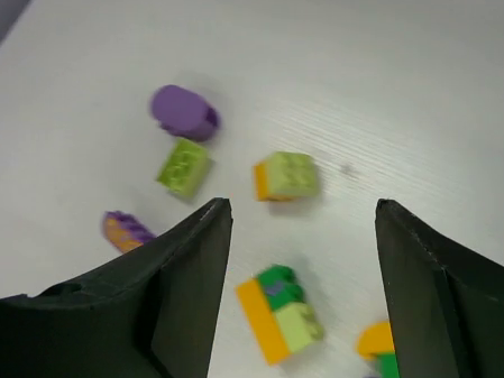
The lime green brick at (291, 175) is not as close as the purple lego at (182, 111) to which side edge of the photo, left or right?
left

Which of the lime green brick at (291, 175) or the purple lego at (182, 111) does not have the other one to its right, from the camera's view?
the lime green brick

